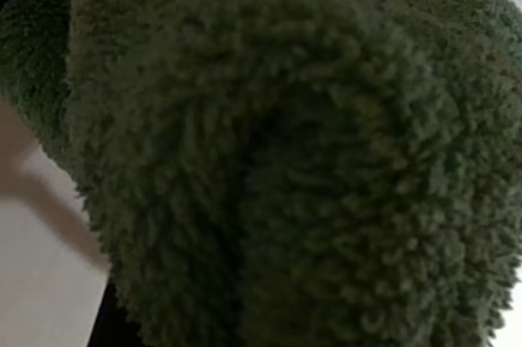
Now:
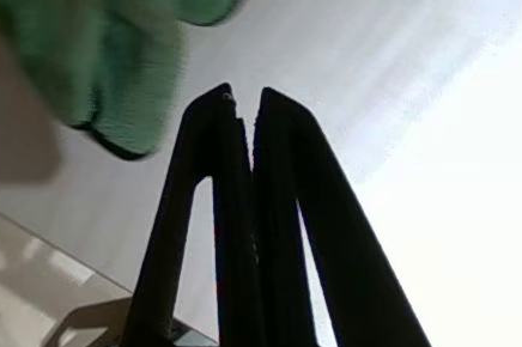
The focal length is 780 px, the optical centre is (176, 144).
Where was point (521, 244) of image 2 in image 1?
out of view
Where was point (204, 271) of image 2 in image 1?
out of view
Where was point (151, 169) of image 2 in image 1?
out of view
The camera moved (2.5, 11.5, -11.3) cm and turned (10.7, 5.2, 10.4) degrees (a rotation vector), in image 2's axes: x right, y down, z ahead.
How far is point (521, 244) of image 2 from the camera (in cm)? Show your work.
Match in image 1: out of view, so can't triangulate
Estimated depth: about 41.0 cm
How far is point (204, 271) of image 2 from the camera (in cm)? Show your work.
Match in image 1: out of view, so can't triangulate
Estimated depth: about 38.6 cm
